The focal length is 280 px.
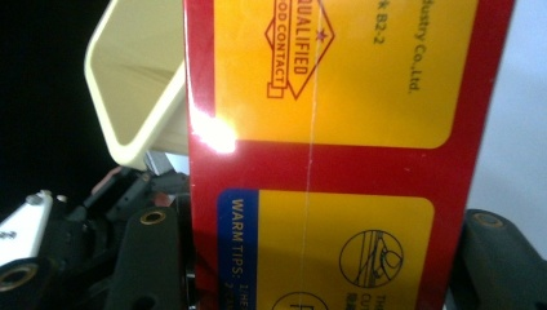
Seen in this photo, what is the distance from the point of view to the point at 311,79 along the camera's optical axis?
5.7cm

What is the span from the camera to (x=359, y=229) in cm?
6.5

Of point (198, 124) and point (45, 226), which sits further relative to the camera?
point (45, 226)

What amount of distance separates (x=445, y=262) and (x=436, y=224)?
0.034 ft

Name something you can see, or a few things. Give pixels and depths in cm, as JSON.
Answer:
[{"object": "box", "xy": [336, 155], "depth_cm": 6.1}]

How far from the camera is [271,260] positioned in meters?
0.068

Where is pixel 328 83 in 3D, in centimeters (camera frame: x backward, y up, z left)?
(-5.7, 1.5, -1.1)

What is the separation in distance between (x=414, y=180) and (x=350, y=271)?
0.086 feet

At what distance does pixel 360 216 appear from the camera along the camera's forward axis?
0.064 metres

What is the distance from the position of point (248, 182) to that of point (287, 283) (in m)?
0.027

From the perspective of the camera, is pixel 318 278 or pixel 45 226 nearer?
pixel 318 278

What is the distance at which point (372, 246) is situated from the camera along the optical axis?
6.5 centimetres

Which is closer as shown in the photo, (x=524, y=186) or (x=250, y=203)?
(x=250, y=203)

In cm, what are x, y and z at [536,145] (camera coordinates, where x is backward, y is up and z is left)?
(-18.6, 0.6, -17.6)

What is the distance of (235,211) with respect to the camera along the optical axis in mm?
65

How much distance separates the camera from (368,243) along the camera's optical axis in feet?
0.214

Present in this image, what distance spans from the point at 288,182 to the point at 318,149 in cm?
1.0

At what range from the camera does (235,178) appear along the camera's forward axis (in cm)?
6.3
